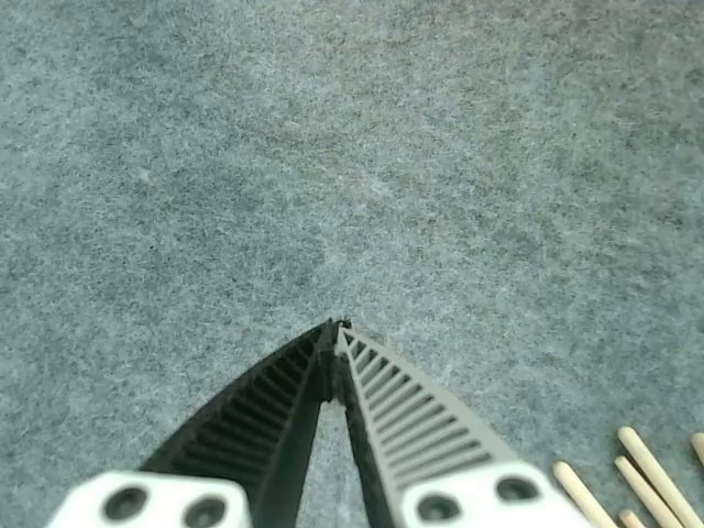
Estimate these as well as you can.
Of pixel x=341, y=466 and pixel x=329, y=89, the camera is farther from pixel x=329, y=89.
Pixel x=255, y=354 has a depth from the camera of 6.9 inches.
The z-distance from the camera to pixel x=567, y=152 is 7.3 inches.
